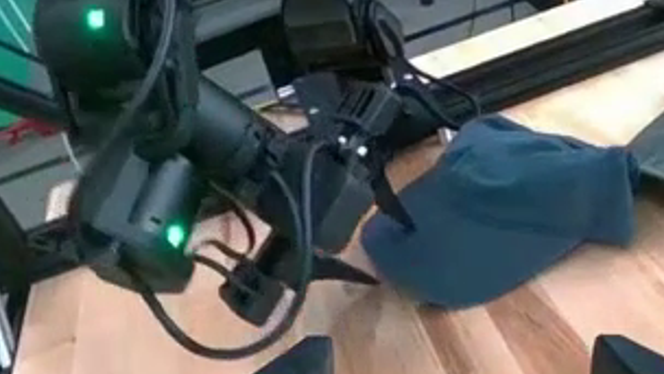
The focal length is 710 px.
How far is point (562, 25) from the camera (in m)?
0.83
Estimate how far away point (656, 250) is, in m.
0.51
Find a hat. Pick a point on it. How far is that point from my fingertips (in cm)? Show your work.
Where the fingertips would meet: pixel (474, 361), depth ≈ 10.9 cm
Hat: pixel (514, 208), depth ≈ 49.8 cm
Ahead = object depth - fingertip depth = 49.8 - 10.9 = 38.9 cm
Right of the fingertips ≈ 6.6 cm
Down from the fingertips ≈ -4.1 cm
Distance = √(ahead² + right² + down²) = √(38.9² + 6.6² + (-4.1)²) = 39.7 cm
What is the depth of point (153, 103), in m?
0.37
